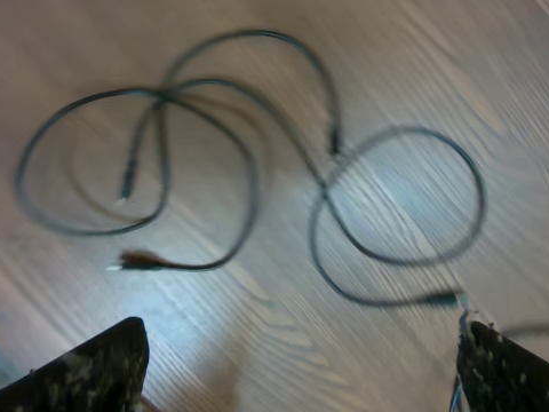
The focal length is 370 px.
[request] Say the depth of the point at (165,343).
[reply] around 405 mm
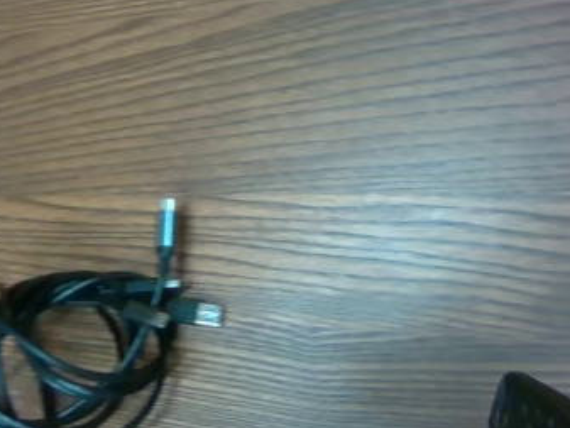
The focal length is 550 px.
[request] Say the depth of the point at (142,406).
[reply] around 316 mm
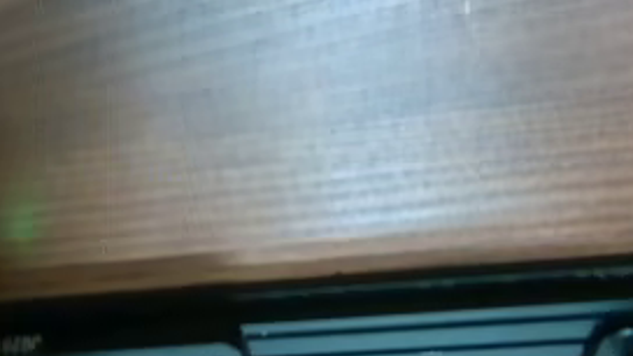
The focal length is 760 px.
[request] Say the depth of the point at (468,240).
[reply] around 282 mm
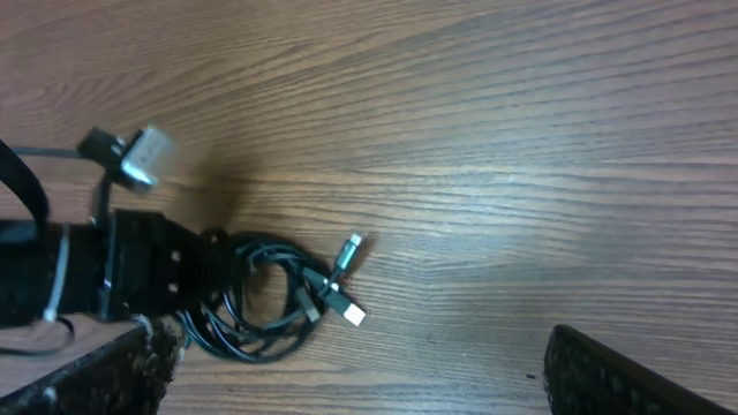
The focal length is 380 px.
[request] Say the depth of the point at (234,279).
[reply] around 300 mm
